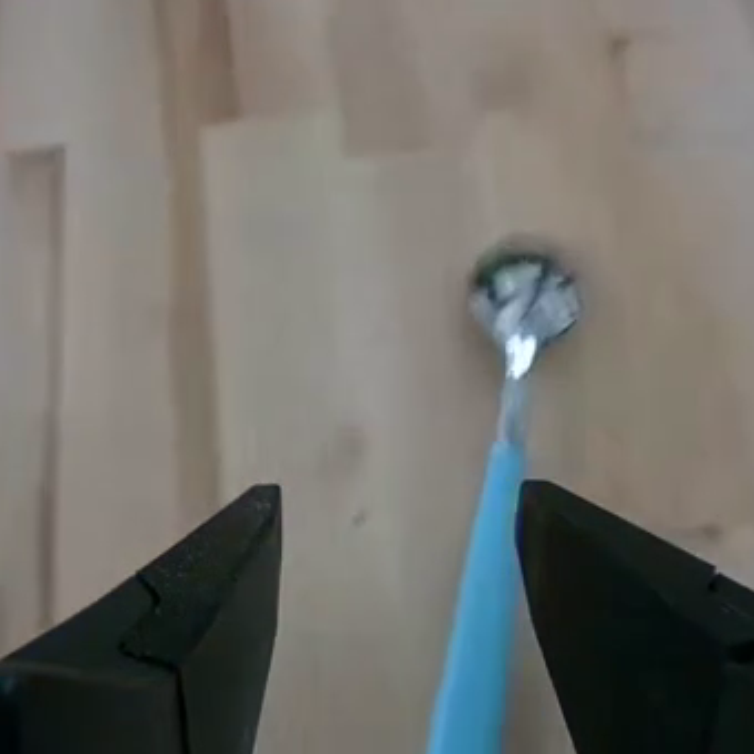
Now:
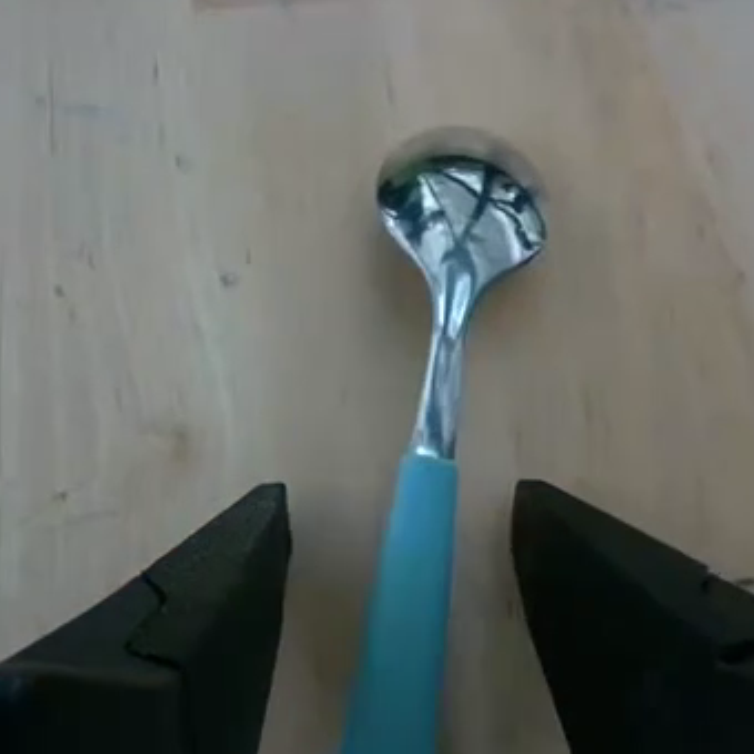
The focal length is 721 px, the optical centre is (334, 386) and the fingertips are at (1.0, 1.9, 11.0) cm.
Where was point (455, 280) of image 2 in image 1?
[525, 338]
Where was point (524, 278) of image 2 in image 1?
[566, 335]
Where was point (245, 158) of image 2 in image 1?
[379, 256]
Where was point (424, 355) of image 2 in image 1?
[501, 387]
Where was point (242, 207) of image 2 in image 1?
[378, 289]
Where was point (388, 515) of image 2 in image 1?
[480, 490]
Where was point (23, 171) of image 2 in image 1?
[241, 268]
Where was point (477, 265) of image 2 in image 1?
[539, 327]
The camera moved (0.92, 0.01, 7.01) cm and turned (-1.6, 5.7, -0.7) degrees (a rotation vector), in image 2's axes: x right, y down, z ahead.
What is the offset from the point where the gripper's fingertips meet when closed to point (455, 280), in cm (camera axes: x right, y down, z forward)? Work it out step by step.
Same point in image 1: (525, 338)
Lens distortion: small
Corrected for the turn = (525, 338) rotated by (1.6, -5.7, 0.7) degrees = (451, 321)
Shift in y = 321 - 280 = 41 px
Pixels from centre = 321 - 386 = -65 px
Depth = (focal length × move down - pixels from centre × move ahead) / shift = (721 × 0.01 - (-65) × 7.01) / 41 = (7.21 - (-455.65)) / 41 = 462.86 / 41 = 11.3 cm
Right of the camera = (x - centre x) × depth / focal length = (455 - 334) × 11.3 / 721 = 1.9 cm
Down from the camera = (y - centre y) × depth / focal length = (280 - 386) × 11.3 / 721 = -1.7 cm
From the fingertips = (right, down, depth) - fingertips = (1.9, -1.7, 11.3) - (1.0, 1.9, 11.0) = (0.9, -3.6, 0.3) cm
Would closing now pinch that exact spot? no
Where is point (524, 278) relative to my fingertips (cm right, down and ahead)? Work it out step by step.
Same point in image 1: (566, 335)
Lens distortion: small
Corrected for the turn = (566, 335) rotated by (1.6, -5.7, 0.7) degrees = (490, 319)
Shift in y = 319 - 278 = 41 px
Pixels from centre = 319 - 386 = -67 px
Depth = (focal length × move down - pixels from centre × move ahead) / shift = (721 × 0.01 - (-67) × 7.01) / 41 = (7.21 - (-469.67)) / 41 = 476.88 / 41 = 11.6 cm
Right of the camera = (x - centre x) × depth / focal length = (524 - 334) × 11.6 / 721 = 3.1 cm
Down from the camera = (y - centre y) × depth / focal length = (278 - 386) × 11.6 / 721 = -1.7 cm
From the fingertips = (right, down, depth) - fingertips = (3.1, -1.7, 11.6) - (1.0, 1.9, 11.0) = (2.1, -3.6, 0.6) cm
Would closing now pinch that exact spot? no
